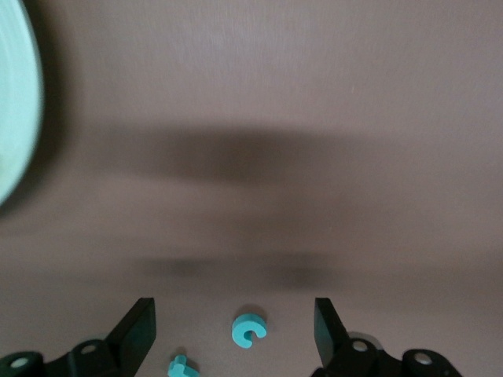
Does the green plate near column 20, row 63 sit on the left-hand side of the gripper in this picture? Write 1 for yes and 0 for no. 1
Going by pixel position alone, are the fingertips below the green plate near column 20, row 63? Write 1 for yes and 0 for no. 1
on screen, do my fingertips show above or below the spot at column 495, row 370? above
